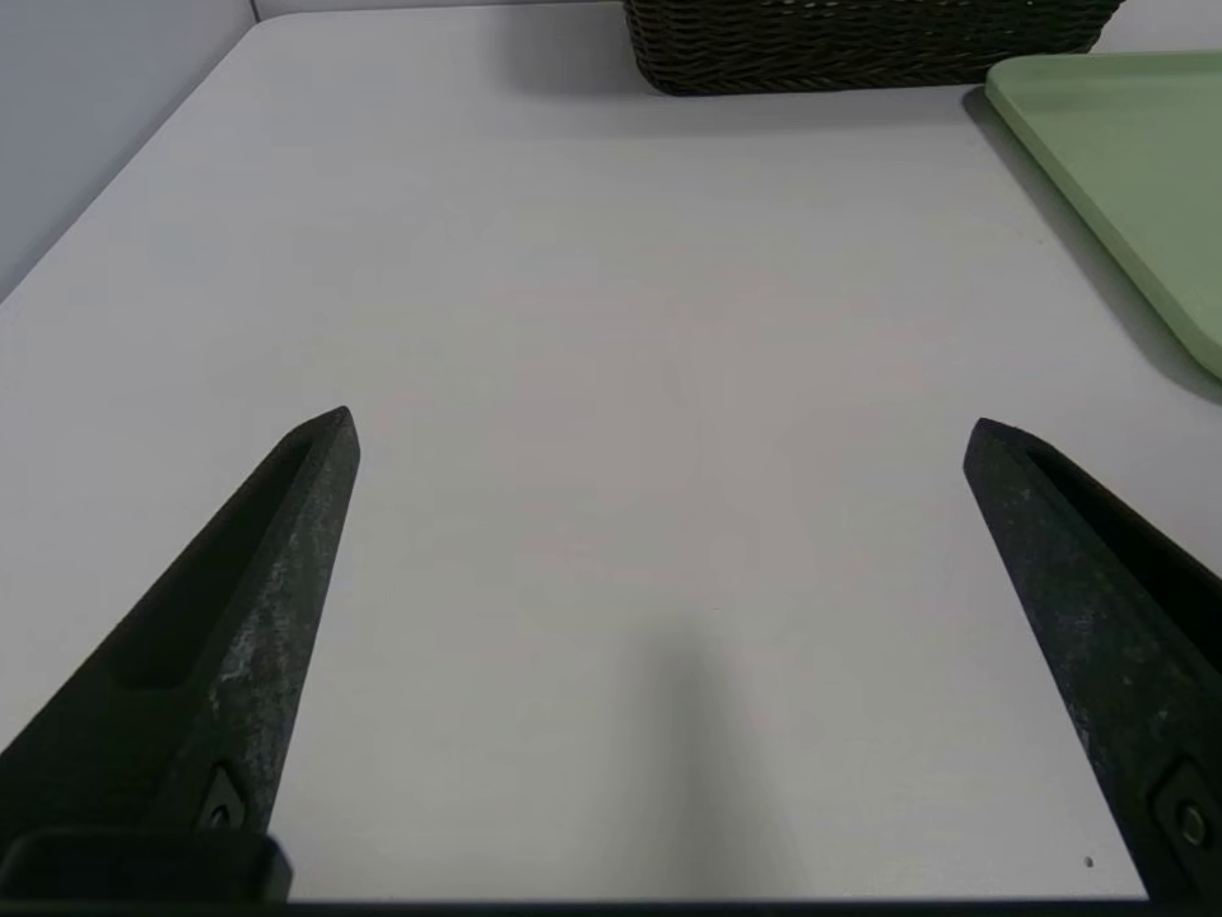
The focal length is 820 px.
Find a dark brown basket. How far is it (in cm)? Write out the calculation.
Pixel: (718, 46)
Edge pixels: (633, 47), (1090, 47)
Size in the image = 1090 − 633 = 457 px
Physical size ≈ 23.0 cm
Distance = focal length × physical size ÷ size in the image = 820 × 23.0 ÷ 457 = 41.3 cm
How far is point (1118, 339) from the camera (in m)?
0.28
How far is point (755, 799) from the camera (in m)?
0.18
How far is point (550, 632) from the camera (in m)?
0.21
